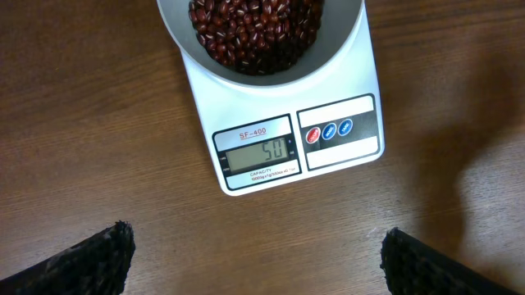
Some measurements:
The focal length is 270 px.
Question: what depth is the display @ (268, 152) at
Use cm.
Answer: 23.2 cm.

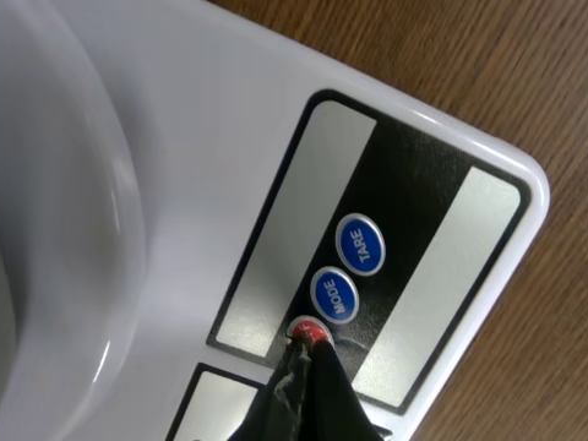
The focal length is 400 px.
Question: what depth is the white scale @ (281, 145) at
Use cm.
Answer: 8.7 cm.

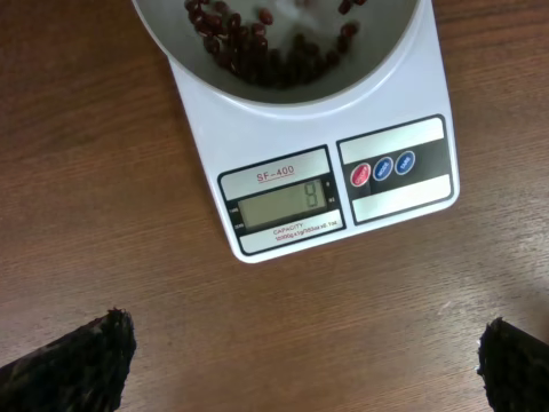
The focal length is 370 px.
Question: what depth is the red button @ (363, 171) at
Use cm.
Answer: 22.9 cm.

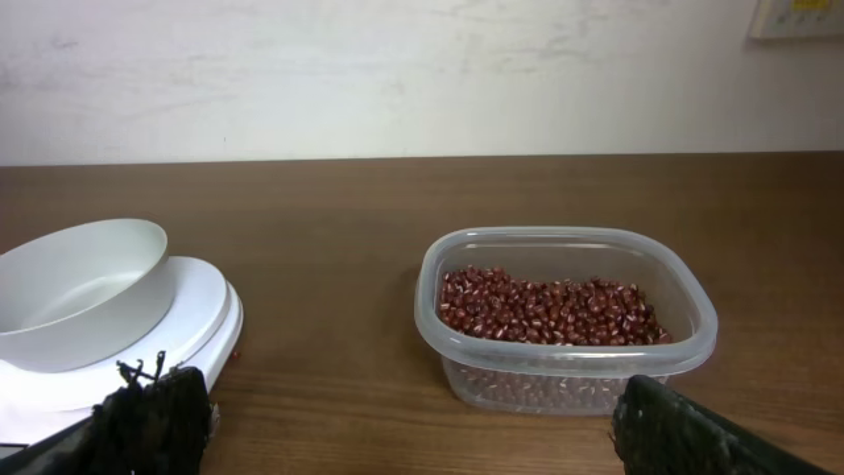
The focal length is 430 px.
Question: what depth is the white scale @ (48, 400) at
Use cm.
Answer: 24.7 cm.

